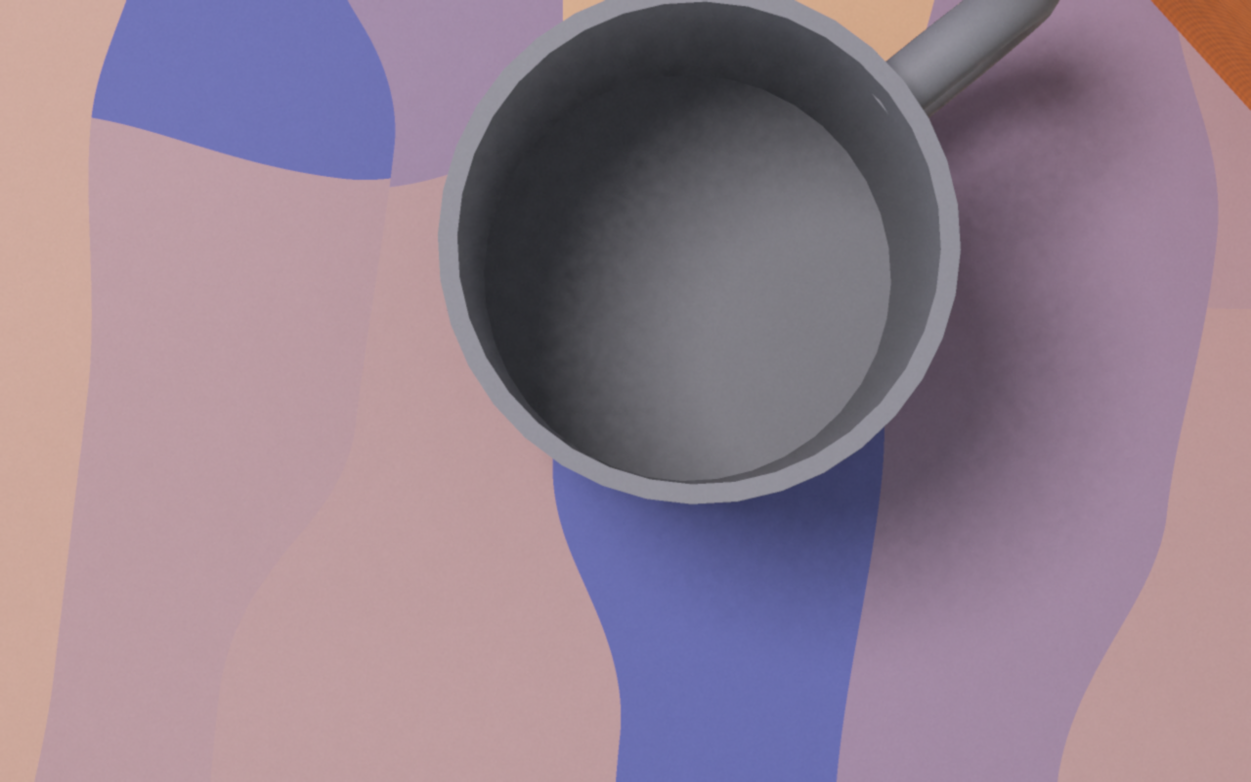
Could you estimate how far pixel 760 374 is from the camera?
45.7cm

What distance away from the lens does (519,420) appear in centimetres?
38.4

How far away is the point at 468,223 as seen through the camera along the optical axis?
406 millimetres

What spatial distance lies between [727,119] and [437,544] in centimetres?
9.5

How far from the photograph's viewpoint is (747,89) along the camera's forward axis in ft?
1.505

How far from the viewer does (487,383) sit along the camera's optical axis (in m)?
0.384

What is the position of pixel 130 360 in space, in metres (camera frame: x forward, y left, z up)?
(0.461, 0.091, 0.006)

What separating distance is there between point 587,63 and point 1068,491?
0.122 m

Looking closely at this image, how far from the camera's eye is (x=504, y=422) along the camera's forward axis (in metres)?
0.461

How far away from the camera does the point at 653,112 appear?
45.8 centimetres

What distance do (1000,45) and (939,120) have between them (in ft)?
0.213

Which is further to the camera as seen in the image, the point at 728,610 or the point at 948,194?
the point at 728,610

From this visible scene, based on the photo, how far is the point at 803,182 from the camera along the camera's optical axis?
458 mm

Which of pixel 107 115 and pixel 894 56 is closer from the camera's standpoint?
pixel 894 56

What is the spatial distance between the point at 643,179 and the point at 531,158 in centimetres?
2.1

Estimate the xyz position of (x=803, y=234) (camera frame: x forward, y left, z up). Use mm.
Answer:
(458, -33, 29)
